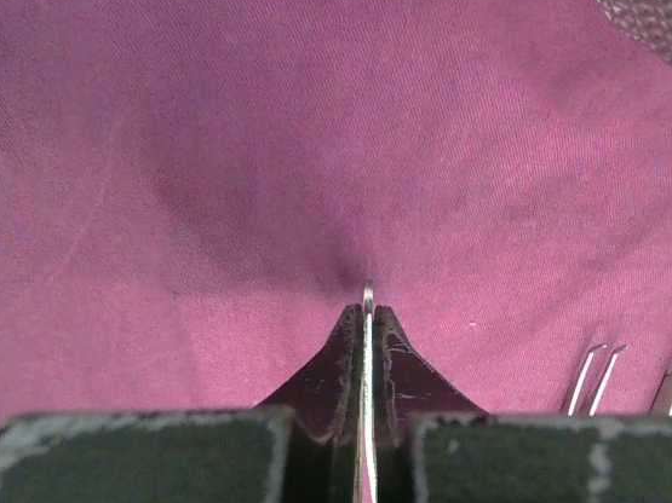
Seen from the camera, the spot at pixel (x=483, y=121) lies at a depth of 5.0 in.
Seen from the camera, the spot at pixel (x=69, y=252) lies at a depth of 5.7 in.
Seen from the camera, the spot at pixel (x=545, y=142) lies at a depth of 5.2 in.
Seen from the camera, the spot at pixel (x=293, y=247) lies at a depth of 5.7 in.
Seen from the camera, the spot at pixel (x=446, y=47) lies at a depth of 4.7 in.
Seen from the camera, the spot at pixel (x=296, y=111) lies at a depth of 4.9 in.
